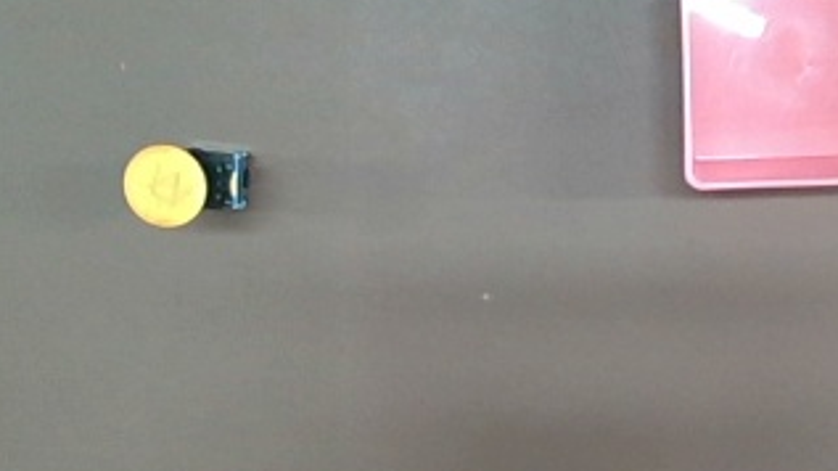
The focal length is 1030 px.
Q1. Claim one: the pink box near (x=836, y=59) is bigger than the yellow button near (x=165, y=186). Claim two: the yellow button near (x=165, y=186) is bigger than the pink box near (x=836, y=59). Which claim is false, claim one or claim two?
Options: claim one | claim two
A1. claim two

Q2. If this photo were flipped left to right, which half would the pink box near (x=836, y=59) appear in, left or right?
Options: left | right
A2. left

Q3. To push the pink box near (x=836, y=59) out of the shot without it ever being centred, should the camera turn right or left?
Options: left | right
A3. left

